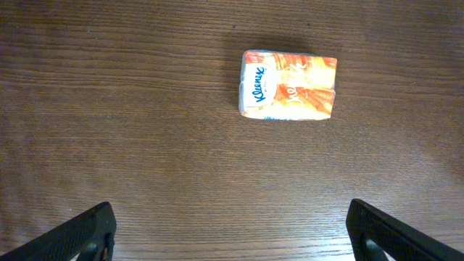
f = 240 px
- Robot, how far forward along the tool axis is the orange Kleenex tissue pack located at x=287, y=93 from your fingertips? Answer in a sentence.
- The approach-axis offset between the TCP and the orange Kleenex tissue pack located at x=287, y=93 is 0.112 m.
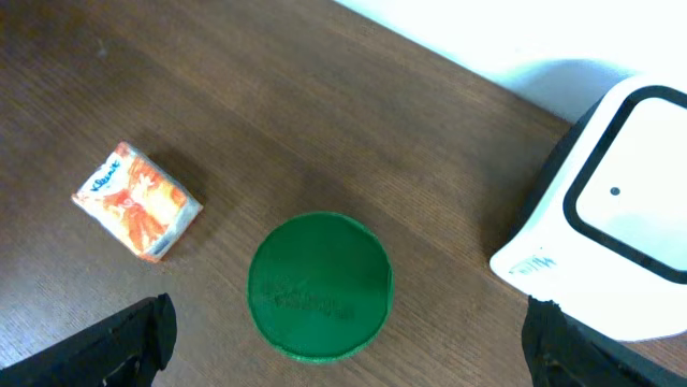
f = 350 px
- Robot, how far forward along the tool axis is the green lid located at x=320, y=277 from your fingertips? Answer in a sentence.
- The approach-axis offset between the TCP and the green lid located at x=320, y=277 is 0.054 m.
